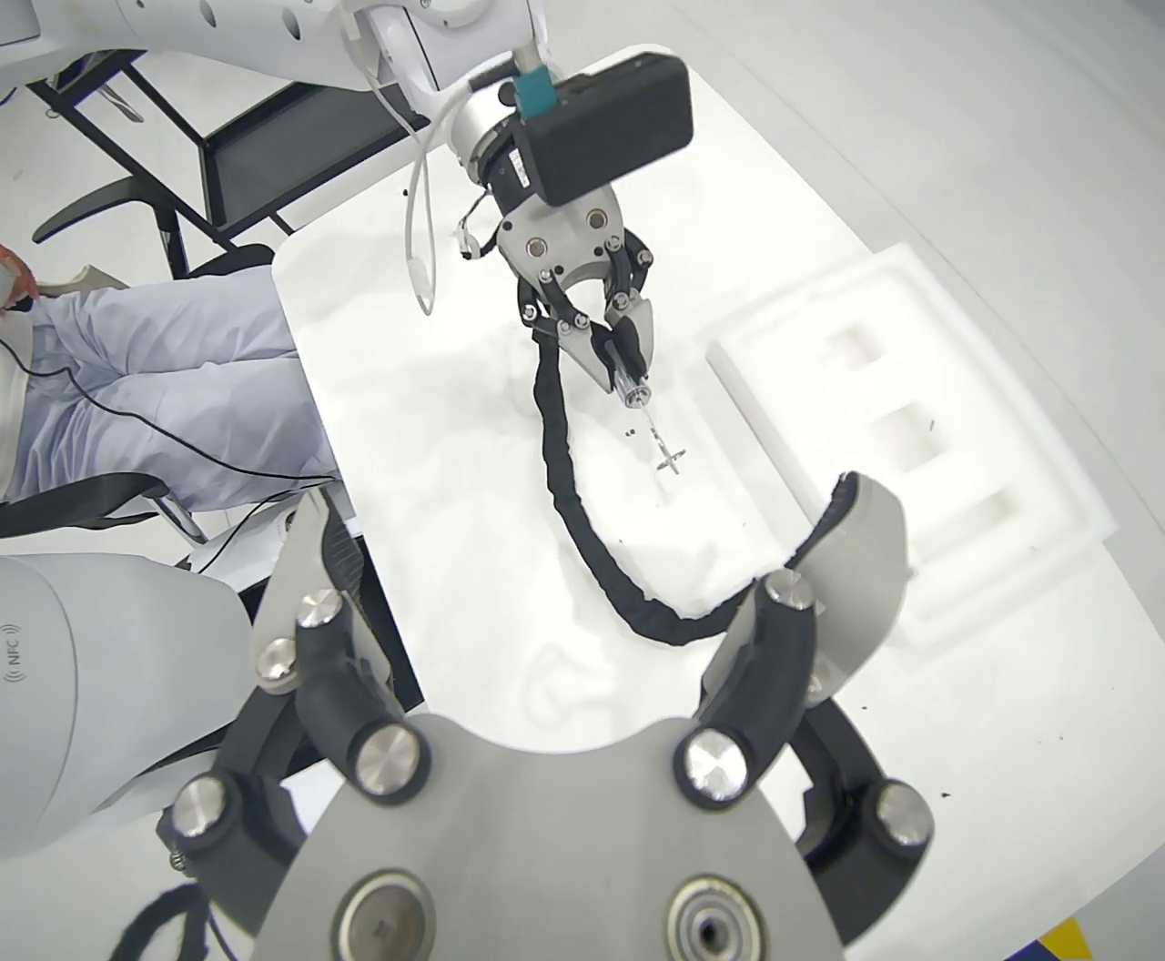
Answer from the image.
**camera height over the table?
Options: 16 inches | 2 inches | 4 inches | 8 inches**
16 inches

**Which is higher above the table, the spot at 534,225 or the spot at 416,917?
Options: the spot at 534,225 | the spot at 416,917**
the spot at 416,917

